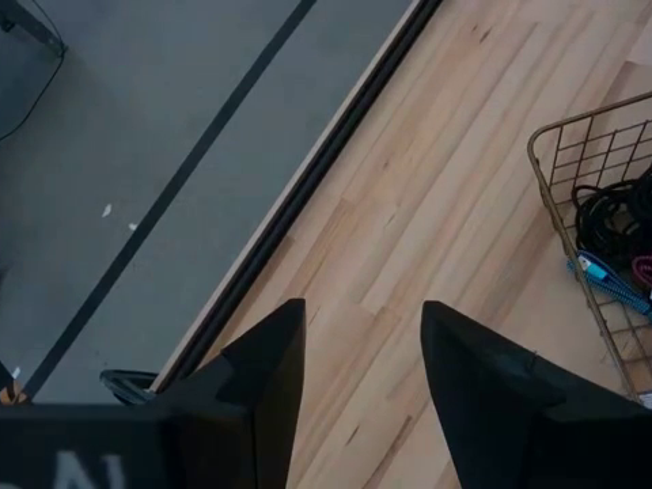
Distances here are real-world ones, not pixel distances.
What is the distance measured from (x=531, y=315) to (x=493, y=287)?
0.152 ft

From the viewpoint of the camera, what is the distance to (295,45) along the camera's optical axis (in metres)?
1.852

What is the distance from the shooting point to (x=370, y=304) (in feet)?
1.635

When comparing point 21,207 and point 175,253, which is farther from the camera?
point 21,207

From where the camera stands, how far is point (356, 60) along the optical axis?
1.723 m

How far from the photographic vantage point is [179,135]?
1864mm

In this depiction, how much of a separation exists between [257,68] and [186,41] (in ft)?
1.521

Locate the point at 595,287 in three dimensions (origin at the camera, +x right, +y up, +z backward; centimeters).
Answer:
(26.6, -4.2, -42.8)

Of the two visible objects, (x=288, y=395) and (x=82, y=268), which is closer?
(x=288, y=395)

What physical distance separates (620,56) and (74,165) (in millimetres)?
2109

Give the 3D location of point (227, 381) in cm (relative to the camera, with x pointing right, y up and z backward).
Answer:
(-1.5, -2.0, -6.6)

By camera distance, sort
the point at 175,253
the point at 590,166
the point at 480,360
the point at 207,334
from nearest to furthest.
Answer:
1. the point at 480,360
2. the point at 590,166
3. the point at 207,334
4. the point at 175,253

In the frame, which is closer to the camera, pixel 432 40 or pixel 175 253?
pixel 432 40

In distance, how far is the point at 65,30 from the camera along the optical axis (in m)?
2.380

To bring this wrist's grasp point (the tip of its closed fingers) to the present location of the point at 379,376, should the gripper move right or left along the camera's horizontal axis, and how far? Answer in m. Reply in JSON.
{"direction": "right", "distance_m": 0.046}

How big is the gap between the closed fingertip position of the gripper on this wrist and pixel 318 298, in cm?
41.3

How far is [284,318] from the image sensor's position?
0.302ft

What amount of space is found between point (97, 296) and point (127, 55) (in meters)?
1.225

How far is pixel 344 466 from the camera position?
0.450 m

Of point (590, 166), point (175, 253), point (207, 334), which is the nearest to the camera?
point (590, 166)

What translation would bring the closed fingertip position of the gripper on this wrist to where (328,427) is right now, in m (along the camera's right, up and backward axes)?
(-0.009, -0.176, -0.359)

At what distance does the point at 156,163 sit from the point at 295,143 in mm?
621

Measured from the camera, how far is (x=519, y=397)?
0.063 m

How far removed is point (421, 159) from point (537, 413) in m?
0.506

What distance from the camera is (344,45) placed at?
5.813 ft

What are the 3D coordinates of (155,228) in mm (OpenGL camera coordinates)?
(-667, 61, -1724)

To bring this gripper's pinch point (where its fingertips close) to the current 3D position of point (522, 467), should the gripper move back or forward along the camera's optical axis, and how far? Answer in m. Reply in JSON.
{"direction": "back", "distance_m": 0.046}
